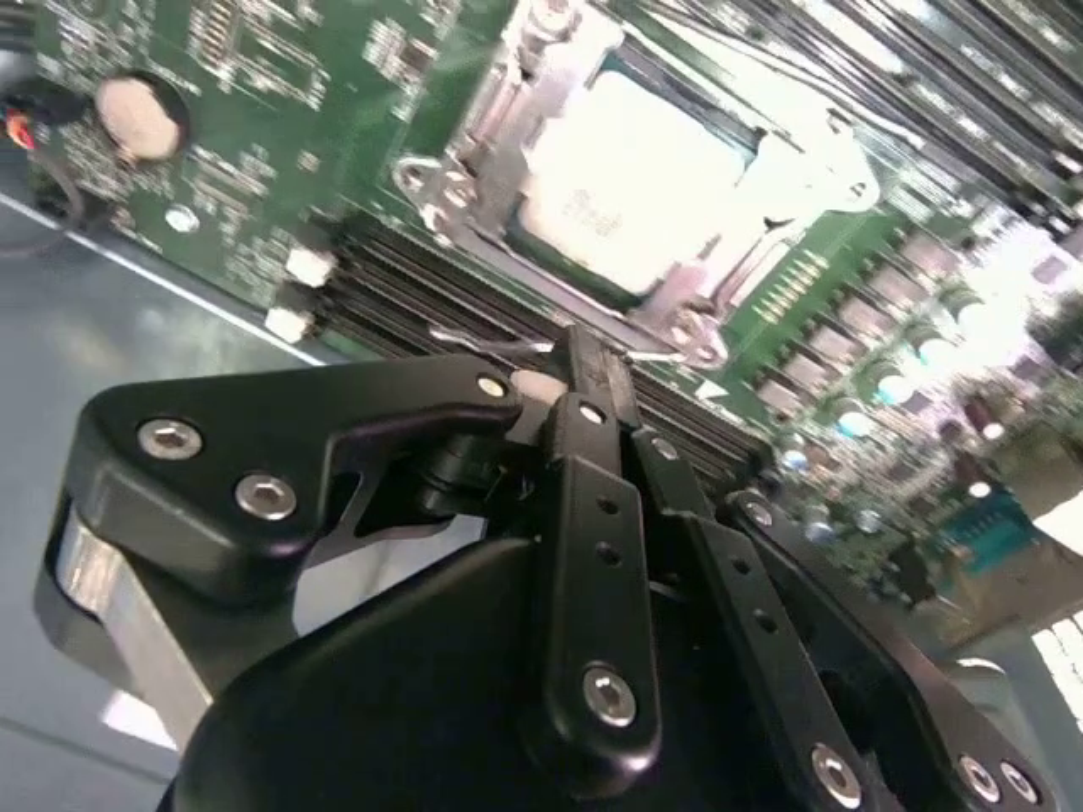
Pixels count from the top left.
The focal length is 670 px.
> I'm about to grab the cpu located at (630,175). How wide is it?
Approximately 4.8 cm.
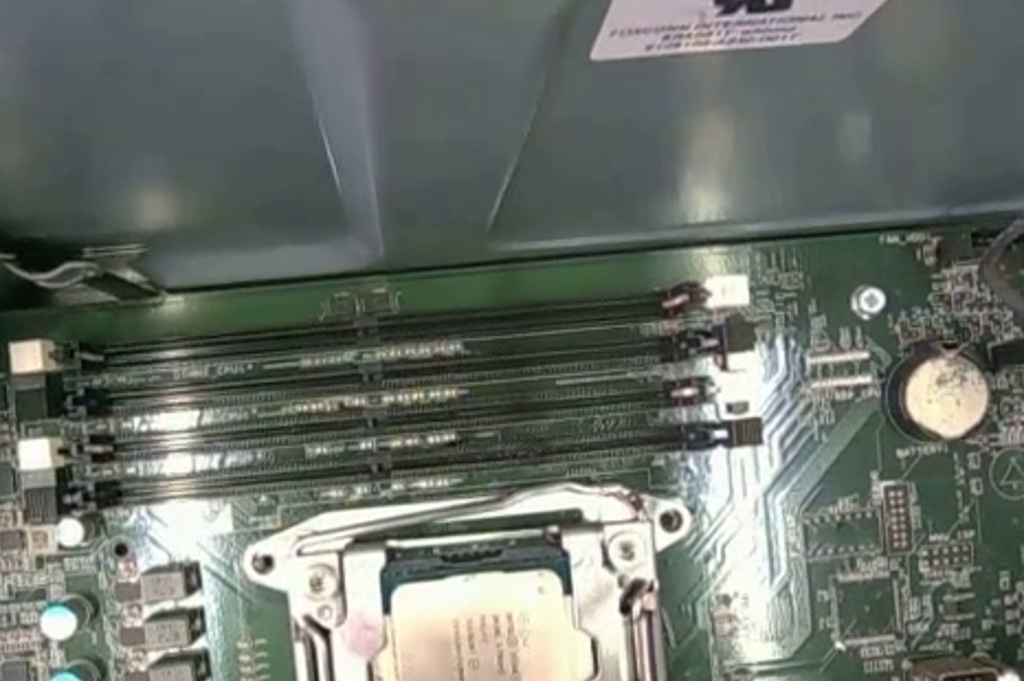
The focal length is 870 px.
> I'm about to grab the coin battery located at (941,392). How wide is it?
Approximately 2.4 cm.
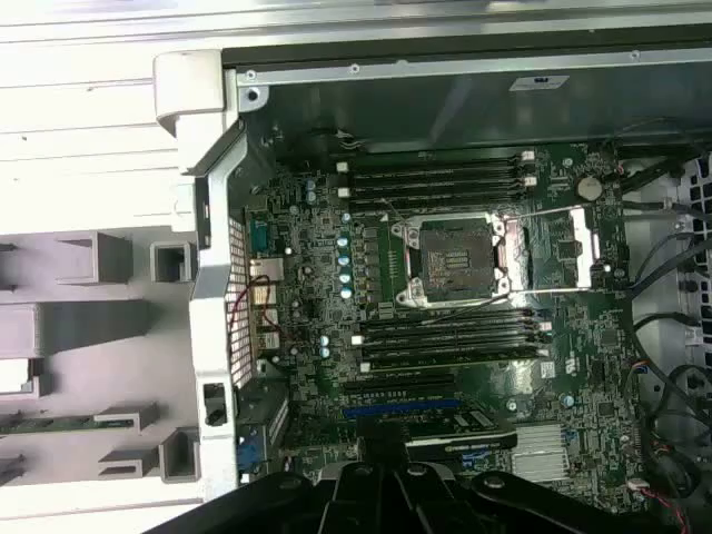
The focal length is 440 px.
> I'm about to grab the socket located at (452,254). How wide is it?
Approximately 5.8 cm.
